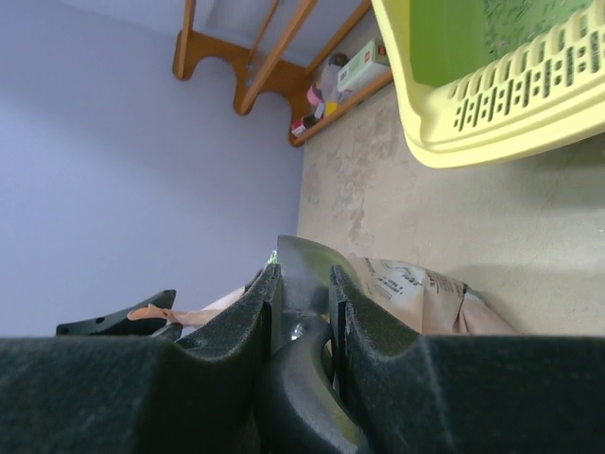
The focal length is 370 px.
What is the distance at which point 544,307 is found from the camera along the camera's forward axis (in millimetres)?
294

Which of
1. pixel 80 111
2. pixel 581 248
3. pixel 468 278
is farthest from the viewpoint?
pixel 80 111

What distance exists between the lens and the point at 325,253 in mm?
164

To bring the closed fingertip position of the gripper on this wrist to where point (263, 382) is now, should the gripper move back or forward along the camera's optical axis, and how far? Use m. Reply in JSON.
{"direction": "back", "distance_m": 0.063}

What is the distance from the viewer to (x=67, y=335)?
36.1 centimetres

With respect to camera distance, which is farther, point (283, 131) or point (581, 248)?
point (283, 131)

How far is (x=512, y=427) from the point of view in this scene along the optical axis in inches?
1.17

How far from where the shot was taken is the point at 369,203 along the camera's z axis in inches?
22.61

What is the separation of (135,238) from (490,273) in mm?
681

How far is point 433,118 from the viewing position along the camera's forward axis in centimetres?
30.1

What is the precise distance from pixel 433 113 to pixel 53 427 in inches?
12.59

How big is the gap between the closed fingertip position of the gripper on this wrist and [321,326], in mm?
40

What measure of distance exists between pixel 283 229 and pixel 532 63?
2.289 ft

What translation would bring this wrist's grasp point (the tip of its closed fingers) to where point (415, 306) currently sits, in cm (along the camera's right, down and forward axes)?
(8.2, 4.1, 13.1)

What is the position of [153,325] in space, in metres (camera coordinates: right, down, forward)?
(-0.155, 0.094, 0.370)

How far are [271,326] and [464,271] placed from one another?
317 millimetres

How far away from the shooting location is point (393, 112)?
53.4 centimetres

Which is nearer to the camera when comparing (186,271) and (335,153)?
(335,153)

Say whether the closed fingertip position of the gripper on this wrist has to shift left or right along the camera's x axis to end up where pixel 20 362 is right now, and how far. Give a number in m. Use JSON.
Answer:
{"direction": "left", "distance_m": 0.025}

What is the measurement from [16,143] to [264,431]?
85.3 centimetres

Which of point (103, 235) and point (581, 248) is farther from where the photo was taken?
point (103, 235)

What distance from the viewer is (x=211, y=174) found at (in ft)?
2.73

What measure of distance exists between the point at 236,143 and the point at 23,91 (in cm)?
41.8

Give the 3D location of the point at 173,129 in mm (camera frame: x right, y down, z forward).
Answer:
(-295, -224, 806)

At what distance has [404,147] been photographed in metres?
0.50

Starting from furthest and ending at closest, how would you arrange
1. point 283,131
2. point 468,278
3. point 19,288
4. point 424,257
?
1. point 283,131
2. point 19,288
3. point 424,257
4. point 468,278

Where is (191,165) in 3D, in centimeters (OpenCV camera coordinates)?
(-25.9, -14.5, 81.7)
